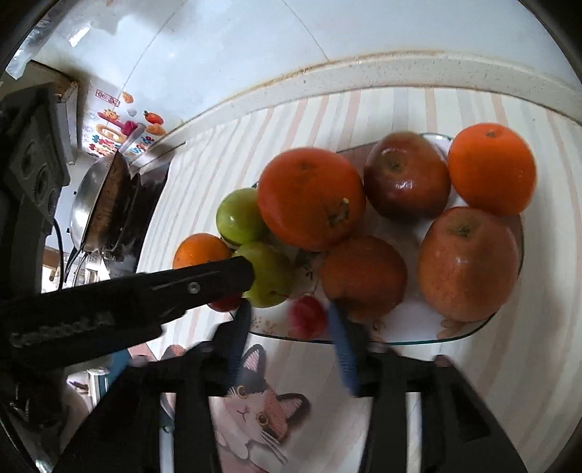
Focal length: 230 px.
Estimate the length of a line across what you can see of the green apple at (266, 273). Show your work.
True size ~ 5.4 cm
Opposite edges: (257, 241), (275, 305)
Size in pixels = sqrt((275 - 257)**2 + (305 - 241)**2) = 66 px
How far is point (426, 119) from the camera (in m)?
0.17
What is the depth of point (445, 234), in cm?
9.0
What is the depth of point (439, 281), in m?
0.09
